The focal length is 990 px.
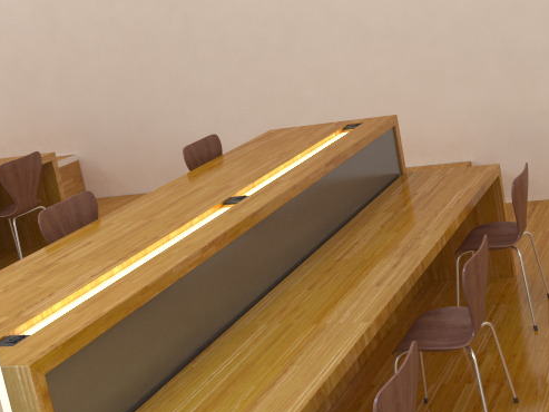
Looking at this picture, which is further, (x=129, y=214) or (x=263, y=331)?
(x=129, y=214)

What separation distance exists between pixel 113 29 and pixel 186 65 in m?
0.66

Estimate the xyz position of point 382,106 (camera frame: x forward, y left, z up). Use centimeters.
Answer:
(679, -75, 69)

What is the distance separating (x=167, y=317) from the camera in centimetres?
310

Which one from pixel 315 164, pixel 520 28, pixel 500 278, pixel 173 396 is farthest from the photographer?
pixel 520 28

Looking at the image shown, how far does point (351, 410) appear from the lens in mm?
4007

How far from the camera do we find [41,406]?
99.5 inches

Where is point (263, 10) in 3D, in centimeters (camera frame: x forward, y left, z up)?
(694, 8, 138)

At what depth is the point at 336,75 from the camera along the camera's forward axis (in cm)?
686

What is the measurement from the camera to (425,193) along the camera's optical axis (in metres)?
4.76

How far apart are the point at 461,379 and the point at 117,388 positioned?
175 centimetres

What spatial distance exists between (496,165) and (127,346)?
8.96 feet

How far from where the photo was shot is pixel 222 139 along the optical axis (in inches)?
290

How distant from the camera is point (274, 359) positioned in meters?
3.06

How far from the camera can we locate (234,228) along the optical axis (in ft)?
11.5

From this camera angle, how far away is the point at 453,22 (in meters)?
6.43

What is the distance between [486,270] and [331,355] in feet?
2.72

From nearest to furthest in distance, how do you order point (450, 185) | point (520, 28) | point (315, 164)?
point (315, 164) < point (450, 185) < point (520, 28)

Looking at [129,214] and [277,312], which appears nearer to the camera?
[277,312]

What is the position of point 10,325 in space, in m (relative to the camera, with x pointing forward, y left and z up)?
(2.85, 0.75, -0.34)

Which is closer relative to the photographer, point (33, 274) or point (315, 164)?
point (33, 274)

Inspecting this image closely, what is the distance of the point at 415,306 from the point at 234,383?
224 centimetres

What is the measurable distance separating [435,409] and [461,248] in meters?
0.94
